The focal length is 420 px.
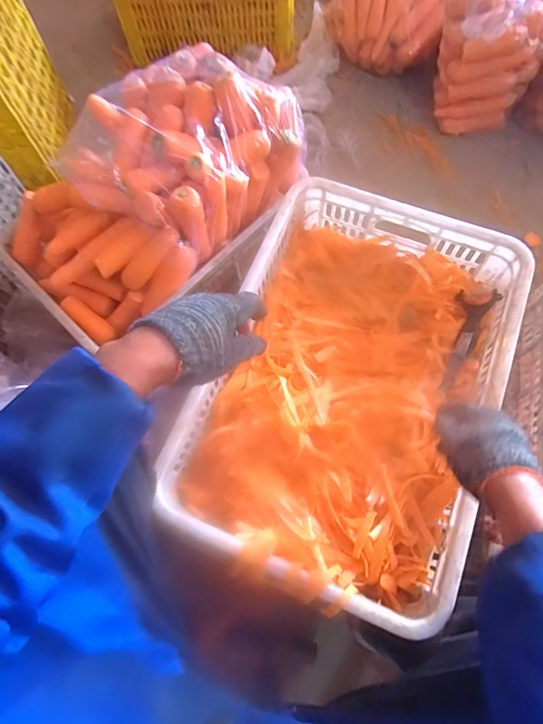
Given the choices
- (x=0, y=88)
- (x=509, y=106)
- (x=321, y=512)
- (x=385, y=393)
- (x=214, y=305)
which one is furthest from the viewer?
(x=509, y=106)

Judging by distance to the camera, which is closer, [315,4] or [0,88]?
[0,88]

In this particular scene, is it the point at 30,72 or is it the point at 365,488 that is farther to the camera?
the point at 30,72

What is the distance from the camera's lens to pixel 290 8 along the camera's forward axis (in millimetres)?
1198

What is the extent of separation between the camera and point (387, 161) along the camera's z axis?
1.203 metres

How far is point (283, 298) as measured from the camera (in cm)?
78.6

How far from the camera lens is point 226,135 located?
0.642 m

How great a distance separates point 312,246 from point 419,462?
0.444 meters

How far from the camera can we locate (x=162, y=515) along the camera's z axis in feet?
1.798

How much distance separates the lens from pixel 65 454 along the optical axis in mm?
304

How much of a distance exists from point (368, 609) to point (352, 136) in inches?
46.46

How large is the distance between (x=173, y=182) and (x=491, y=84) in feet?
3.150

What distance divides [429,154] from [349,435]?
3.283ft

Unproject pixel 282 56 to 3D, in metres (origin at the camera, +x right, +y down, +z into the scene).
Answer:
(0.034, -0.944, 1.285)

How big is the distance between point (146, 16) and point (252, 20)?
31.2 centimetres

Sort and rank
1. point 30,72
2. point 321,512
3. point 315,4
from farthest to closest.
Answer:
point 315,4, point 30,72, point 321,512

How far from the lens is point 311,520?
0.590 metres

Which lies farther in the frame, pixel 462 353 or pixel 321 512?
pixel 462 353

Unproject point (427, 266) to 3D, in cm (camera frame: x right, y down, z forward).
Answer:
(27.9, -17.1, 74.5)

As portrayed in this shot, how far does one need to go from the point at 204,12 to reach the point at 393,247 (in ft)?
3.235

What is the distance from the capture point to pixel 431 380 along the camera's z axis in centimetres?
67.6

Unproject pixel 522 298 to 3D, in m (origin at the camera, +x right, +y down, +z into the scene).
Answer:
(0.387, -0.098, 0.643)

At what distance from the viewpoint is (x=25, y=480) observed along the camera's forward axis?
0.292 m
